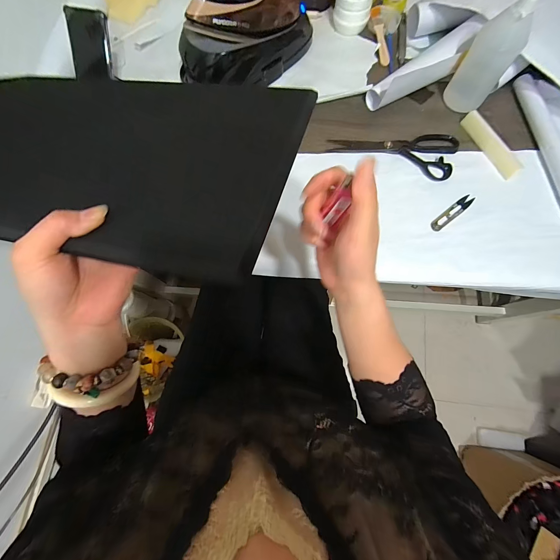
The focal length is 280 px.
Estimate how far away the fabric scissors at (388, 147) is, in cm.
53.2
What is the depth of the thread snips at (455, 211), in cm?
50.2
